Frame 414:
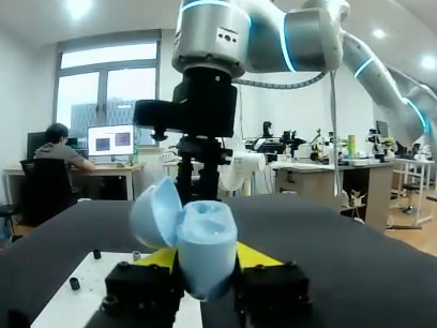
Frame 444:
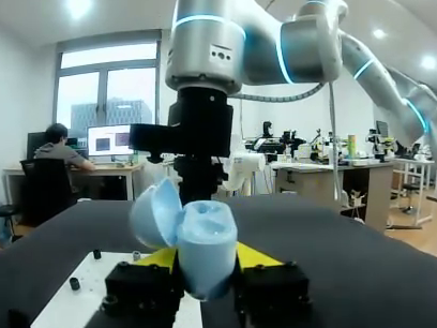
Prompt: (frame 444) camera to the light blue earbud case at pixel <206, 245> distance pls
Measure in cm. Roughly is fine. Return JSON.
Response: {"result_cm": 9}

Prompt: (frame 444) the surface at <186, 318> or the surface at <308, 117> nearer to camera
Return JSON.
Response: {"result": "surface at <186, 318>"}

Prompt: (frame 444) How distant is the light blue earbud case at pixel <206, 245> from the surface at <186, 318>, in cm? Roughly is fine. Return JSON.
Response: {"result_cm": 13}

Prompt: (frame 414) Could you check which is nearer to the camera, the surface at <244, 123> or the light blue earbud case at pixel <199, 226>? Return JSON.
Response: {"result": "light blue earbud case at pixel <199, 226>"}

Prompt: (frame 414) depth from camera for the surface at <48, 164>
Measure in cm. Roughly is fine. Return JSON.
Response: {"result_cm": 134}

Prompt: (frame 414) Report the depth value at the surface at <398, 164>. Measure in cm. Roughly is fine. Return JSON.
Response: {"result_cm": 176}

